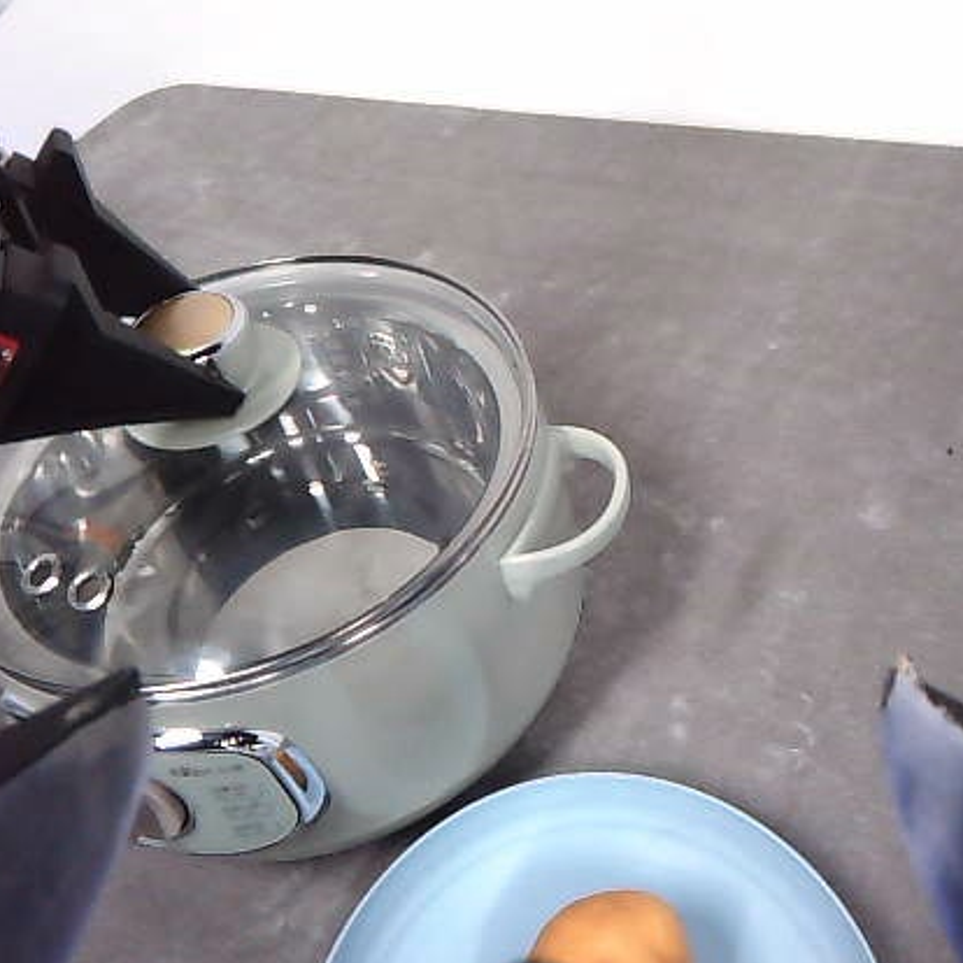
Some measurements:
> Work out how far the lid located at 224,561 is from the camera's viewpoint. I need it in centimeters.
about 52.7 cm
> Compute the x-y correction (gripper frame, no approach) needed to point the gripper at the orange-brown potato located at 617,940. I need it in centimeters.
right by 3.2 cm, down by 18.2 cm
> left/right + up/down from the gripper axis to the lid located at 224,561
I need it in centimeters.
left by 14.7 cm, down by 15.0 cm
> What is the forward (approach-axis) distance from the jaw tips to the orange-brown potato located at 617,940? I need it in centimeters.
about 14.6 cm
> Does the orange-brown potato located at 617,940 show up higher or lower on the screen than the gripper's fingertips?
lower
